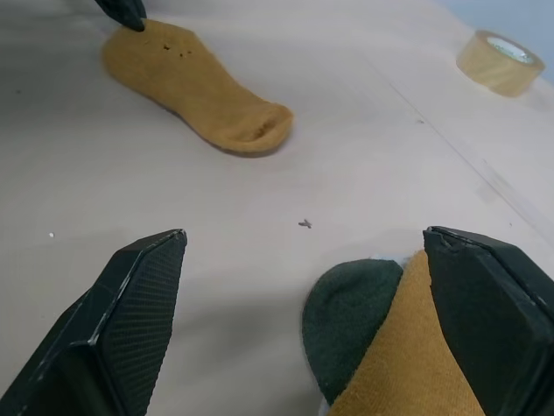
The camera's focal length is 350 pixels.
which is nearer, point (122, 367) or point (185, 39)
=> Point (122, 367) is in front.
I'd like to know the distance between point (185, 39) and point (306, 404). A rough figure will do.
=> Around 27 centimeters.
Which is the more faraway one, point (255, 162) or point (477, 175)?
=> Point (477, 175) sits farther back.
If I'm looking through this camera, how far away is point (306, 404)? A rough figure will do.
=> About 15 centimeters from the camera.
